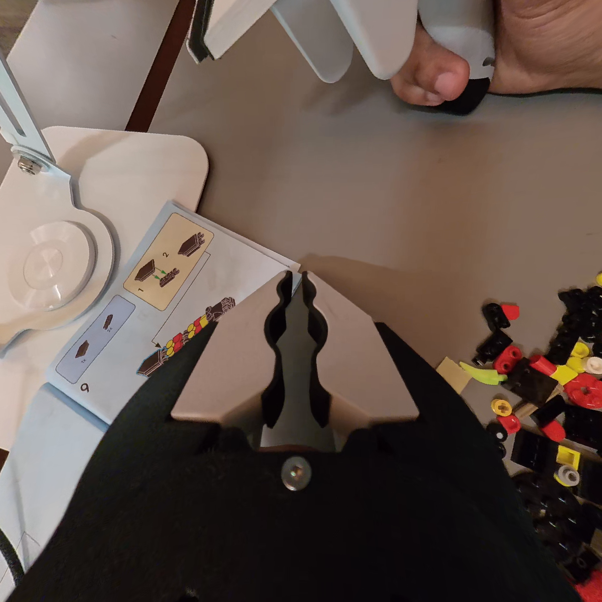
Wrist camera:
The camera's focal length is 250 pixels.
<question>Which is closer to where the photo was taken from, the spot at (51, 110) or the spot at (469, 225)?</question>
<answer>spot at (469, 225)</answer>
<question>Based on this photo, what's the distance between the open instruction booklet located at (208, 257) and the spot at (93, 327) (centimeters)? A rough figure will do. Number only.</question>
<answer>8</answer>
<question>What depth does the camera see the open instruction booklet located at (208, 257) at (centimeters)? A rough figure will do. Number only.</question>
<answer>16</answer>
<question>Please tell me the depth of the spot at (93, 327) as seen from the camera. In centimeters, please. A rough figure will do. Number only.</question>
<answer>16</answer>
<question>Depth estimate for the spot at (167, 144), please. In centimeters, please. A rough figure will do. Number only.</question>
<answer>19</answer>
<question>In this picture, how far from the camera is the spot at (134, 313) (centimeters)? A rough figure will do. Number only.</question>
<answer>16</answer>
<question>distance camera the spot at (248, 374)
In centimeters, please. A rough figure will do. Number only.</question>
<answer>8</answer>
